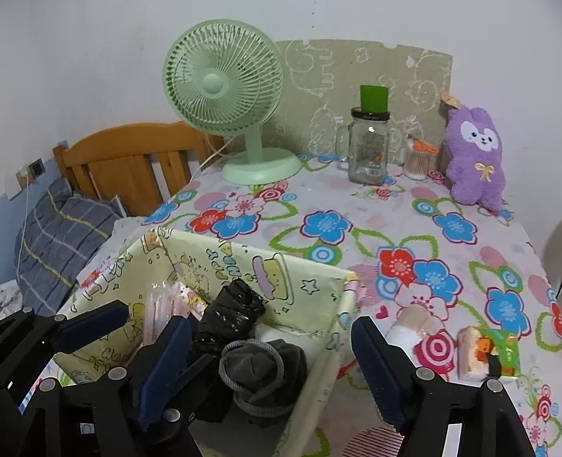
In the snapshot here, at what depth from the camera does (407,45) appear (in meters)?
0.404

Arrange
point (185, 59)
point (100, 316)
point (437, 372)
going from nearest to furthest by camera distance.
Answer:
1. point (100, 316)
2. point (437, 372)
3. point (185, 59)

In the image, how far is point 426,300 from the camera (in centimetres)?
25.6

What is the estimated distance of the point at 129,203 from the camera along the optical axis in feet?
2.988

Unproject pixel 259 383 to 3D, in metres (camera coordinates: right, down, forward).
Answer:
(-0.012, 0.091, 0.136)

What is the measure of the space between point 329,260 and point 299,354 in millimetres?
176

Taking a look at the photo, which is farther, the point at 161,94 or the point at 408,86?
the point at 161,94

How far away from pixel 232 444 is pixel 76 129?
47.81 inches

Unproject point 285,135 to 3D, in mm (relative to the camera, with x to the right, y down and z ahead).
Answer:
(13, -230, 625)

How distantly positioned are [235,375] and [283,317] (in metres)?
0.082

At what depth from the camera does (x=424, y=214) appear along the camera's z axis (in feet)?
1.282

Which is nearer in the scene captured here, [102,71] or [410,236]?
[410,236]

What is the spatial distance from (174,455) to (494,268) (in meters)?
0.406

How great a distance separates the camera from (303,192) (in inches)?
18.47

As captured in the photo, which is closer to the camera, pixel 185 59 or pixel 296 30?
pixel 185 59

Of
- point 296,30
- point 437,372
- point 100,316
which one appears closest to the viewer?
point 100,316

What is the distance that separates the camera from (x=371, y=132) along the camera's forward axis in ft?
1.375

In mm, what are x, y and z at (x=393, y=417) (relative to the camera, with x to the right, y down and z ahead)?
(36, 58, 61)

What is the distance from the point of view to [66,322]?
0.102 meters

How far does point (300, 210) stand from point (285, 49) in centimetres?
38.6

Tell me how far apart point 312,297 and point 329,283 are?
0.020 m

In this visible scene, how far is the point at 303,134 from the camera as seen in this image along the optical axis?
60.9 centimetres

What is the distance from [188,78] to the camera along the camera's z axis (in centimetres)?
36.5
